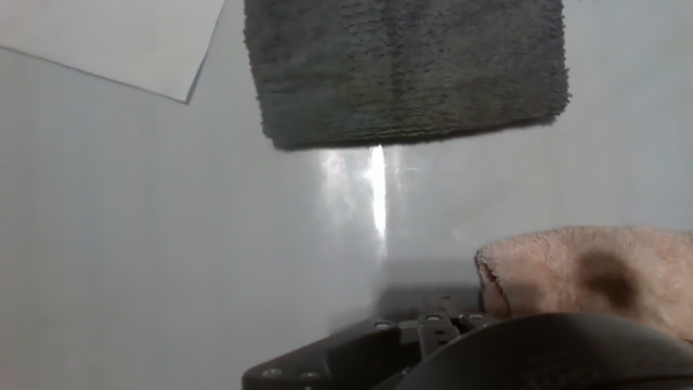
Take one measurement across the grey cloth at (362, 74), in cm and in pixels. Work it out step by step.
Actual size ≈ 18.7 cm
Opposite edges: (252, 74), (566, 74)
Size in the image = 566 - 252 = 314 px
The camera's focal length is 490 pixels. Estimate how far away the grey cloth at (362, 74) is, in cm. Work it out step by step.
Depth = focal length · actual size / size in the image = 490 · 18.7 / 314 = 29.2 cm
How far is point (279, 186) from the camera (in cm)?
33.7
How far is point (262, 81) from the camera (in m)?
0.30
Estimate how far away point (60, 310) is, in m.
0.34
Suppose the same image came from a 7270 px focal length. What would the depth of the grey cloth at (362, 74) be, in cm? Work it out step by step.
Depth = focal length · actual size / size in the image = 7270 · 18.7 / 314 = 433.0 cm
